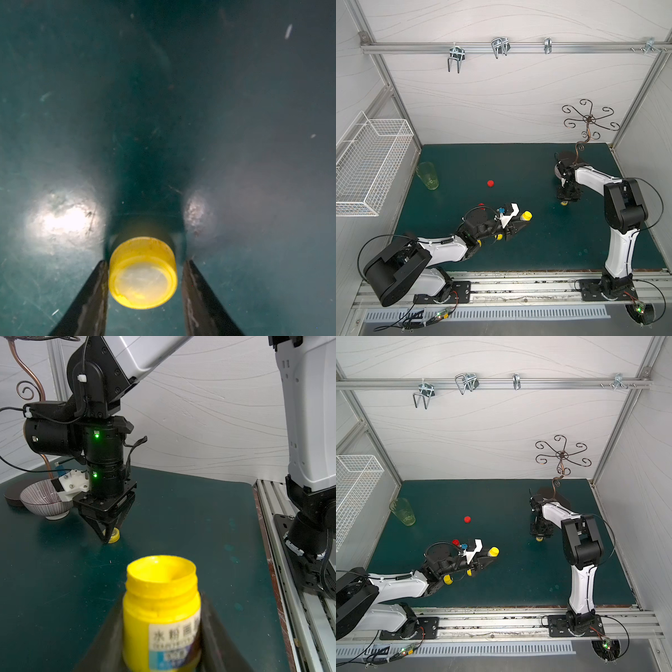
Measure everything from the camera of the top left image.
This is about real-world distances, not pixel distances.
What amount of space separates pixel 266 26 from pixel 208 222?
0.257ft

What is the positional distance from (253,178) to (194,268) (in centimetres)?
4.7

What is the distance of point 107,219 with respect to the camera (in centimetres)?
8.9

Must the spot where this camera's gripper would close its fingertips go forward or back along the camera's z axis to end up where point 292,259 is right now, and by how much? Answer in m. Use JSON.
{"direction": "forward", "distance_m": 0.020}

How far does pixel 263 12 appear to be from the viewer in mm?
70

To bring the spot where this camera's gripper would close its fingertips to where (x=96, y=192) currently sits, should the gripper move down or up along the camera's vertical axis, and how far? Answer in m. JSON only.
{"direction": "up", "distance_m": 0.039}

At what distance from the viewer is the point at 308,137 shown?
90 mm

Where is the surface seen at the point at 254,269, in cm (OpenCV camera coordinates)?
(4.7, 5.3, 11.4)

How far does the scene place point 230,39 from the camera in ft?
0.232

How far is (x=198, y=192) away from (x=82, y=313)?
2.55 inches

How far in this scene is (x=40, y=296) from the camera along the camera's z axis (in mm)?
101

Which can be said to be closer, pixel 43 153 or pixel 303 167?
pixel 43 153

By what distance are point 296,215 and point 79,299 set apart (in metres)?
0.107

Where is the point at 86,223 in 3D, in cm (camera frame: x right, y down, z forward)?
(-4.0, 2.5, 8.8)

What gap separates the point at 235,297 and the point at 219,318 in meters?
0.065

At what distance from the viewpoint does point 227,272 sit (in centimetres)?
11.2

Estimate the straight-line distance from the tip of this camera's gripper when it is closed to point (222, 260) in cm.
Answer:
4.4

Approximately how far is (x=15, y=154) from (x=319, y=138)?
0.130 meters

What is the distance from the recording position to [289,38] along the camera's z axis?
0.074 metres

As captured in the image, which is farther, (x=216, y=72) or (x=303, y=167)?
(x=303, y=167)

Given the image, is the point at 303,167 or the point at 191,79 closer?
the point at 191,79

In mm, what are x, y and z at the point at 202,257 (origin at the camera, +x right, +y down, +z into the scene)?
(18, 45, 106)

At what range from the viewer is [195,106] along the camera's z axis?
3.03 inches

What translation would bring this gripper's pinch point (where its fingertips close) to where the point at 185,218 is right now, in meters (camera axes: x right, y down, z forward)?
(0.021, -0.026, 0.000)

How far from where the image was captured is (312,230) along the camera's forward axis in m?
0.109
